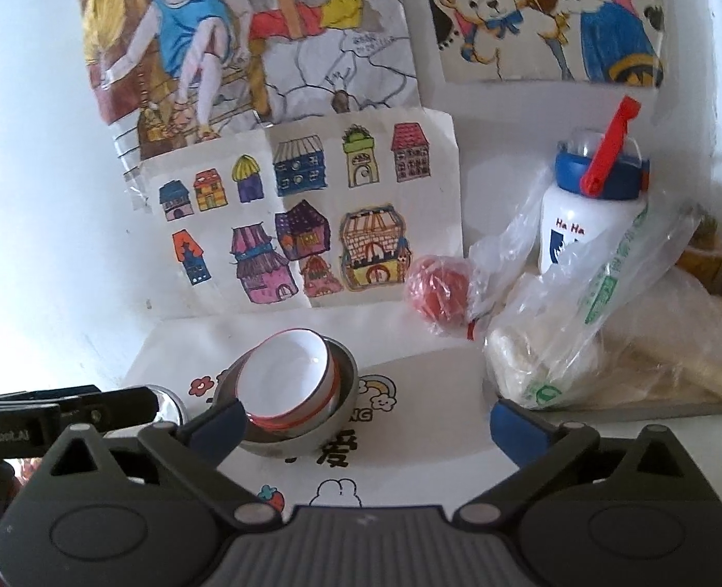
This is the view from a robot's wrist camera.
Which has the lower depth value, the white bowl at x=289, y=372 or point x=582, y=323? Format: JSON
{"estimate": "point x=582, y=323"}
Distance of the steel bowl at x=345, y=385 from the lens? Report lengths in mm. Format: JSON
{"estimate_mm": 296}
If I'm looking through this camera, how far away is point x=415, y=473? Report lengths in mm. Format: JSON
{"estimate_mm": 263}
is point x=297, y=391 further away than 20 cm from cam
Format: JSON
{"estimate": true}
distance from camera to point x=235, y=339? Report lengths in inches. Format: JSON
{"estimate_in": 18.0}
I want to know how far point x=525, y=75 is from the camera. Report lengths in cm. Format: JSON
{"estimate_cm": 30.4}
